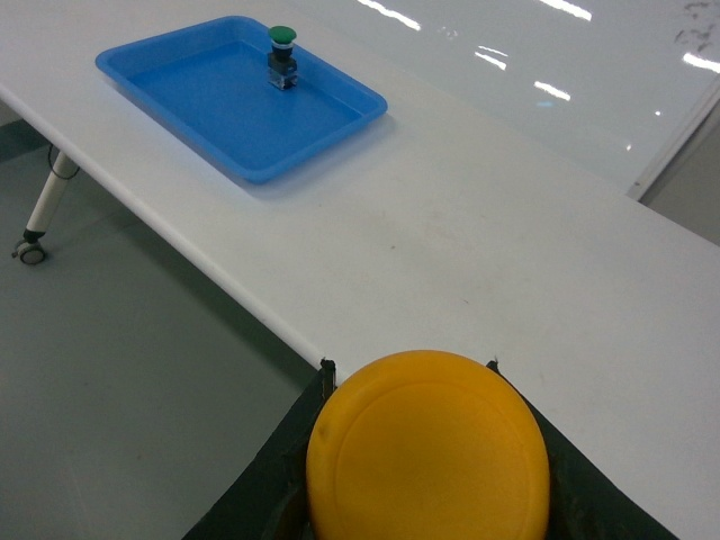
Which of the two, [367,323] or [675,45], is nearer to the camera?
[367,323]

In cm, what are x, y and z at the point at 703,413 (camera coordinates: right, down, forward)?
(32.9, 13.3, 43.7)

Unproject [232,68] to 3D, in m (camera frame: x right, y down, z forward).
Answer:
(-0.203, -0.313, 0.664)

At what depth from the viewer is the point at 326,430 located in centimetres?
7.1

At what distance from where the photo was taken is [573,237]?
0.566 m

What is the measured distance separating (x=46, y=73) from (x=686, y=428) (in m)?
0.853

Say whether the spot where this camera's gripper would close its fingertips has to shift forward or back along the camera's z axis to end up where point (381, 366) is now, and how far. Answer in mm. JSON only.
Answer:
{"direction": "back", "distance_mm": 25}

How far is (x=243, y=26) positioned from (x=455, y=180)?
16.74 inches

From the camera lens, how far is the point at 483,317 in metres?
0.466

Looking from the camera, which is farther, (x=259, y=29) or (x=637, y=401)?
(x=259, y=29)

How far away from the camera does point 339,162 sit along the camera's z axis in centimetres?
57.5

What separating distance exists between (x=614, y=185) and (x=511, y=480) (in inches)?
27.55

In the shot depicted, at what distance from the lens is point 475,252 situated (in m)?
0.522

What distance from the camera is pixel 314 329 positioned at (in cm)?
42.3

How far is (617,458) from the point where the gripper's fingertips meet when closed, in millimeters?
386

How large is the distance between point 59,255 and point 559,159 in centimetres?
131.2

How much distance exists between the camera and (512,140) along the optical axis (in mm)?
678

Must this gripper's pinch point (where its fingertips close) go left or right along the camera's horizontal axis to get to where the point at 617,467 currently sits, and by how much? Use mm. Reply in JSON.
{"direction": "right", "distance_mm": 208}

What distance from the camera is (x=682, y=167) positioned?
62.2 centimetres

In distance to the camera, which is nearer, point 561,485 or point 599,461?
point 561,485

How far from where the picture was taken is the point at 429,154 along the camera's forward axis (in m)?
0.619

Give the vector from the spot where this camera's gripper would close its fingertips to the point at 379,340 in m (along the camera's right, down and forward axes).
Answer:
(0.001, 0.036, 0.326)

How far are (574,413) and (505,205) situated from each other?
0.912 feet

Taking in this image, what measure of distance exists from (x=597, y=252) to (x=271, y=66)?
50.5 cm

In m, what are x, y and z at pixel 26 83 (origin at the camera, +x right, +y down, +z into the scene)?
(-0.437, -0.249, 0.570)

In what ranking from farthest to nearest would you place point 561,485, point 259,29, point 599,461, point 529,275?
1. point 259,29
2. point 529,275
3. point 599,461
4. point 561,485

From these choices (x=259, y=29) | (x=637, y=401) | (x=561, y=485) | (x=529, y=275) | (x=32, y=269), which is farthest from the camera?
(x=32, y=269)
